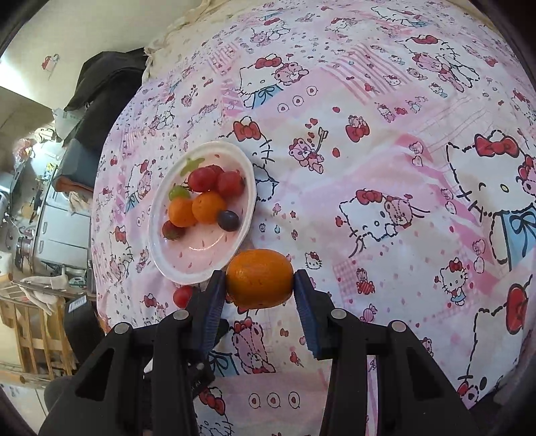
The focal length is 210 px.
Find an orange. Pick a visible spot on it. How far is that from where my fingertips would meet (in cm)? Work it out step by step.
Where the fingertips would meet: pixel (261, 280), depth ≈ 12.9 cm
Orange: pixel (260, 282), depth ≈ 11.2 cm
Forward = object depth − fingertip depth = 11.2 − 12.9 = -1.7 cm
Right of the fingertips ≈ -0.1 cm
Down from the fingertips ≈ -0.4 cm
Distance = √(forward² + right² + down²) = √((-1.7)² + (-0.1)² + (-0.4)²) = 1.7 cm
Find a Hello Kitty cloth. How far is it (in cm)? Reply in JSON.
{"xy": [385, 168], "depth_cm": 15.8}
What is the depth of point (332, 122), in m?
0.195
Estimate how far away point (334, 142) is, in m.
0.195
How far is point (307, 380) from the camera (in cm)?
13.8
